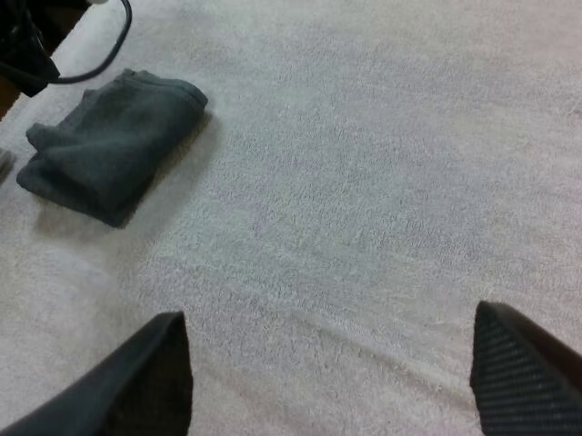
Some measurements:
point (338, 376)/point (261, 169) closer to camera	point (338, 376)
distance from camera to point (310, 377)	42.9 centimetres
dist point (338, 376) to point (310, 377)	2.2 centimetres
point (255, 21) → point (313, 133) length	18.6 centimetres
point (400, 326) range from camera	42.5 centimetres
farther target (point (334, 129), point (255, 21))	point (255, 21)
point (334, 129)–point (261, 169) distance	8.0 centimetres
sensor-to-point (313, 133) distance	53.7 centimetres
